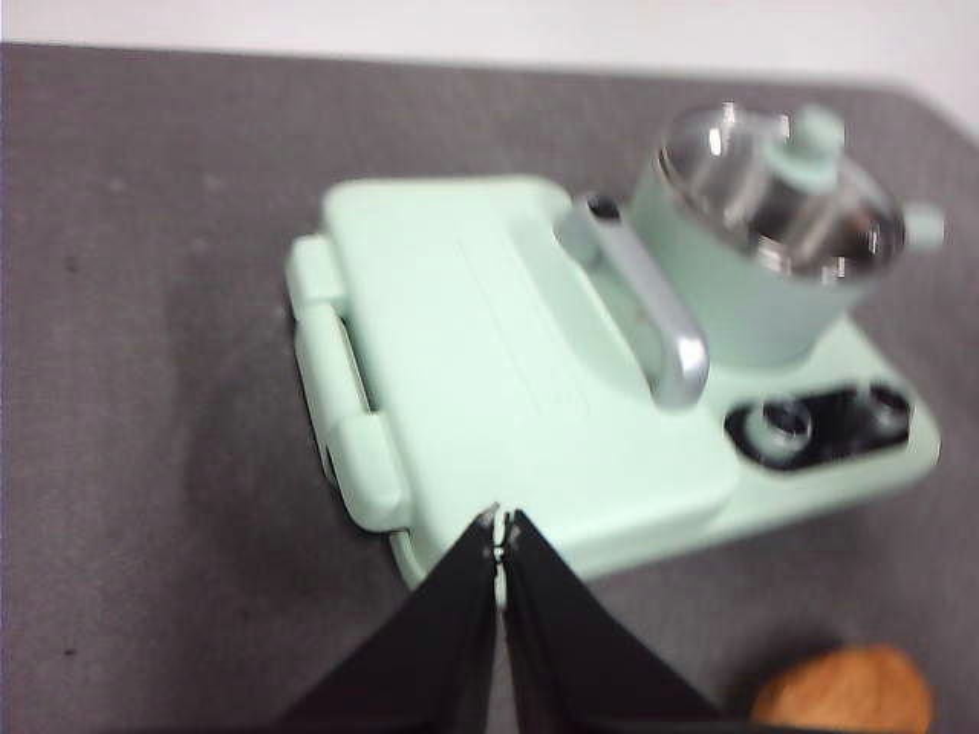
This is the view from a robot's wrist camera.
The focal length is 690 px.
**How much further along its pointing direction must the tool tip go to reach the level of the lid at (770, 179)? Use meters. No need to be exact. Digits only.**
0.32

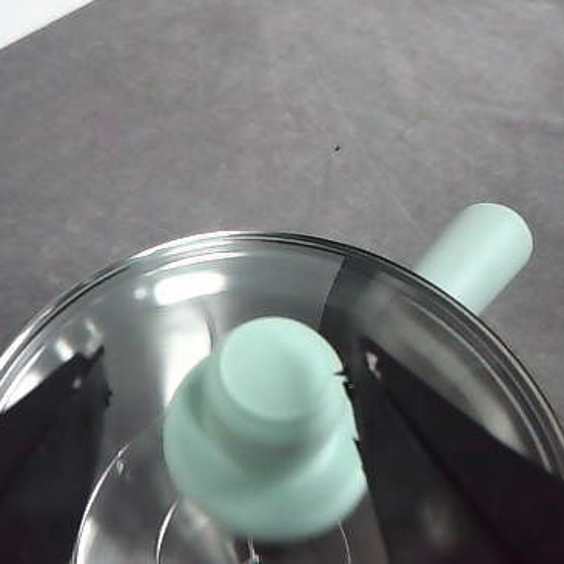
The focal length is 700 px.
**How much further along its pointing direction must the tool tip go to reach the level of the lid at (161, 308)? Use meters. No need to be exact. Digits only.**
0.10

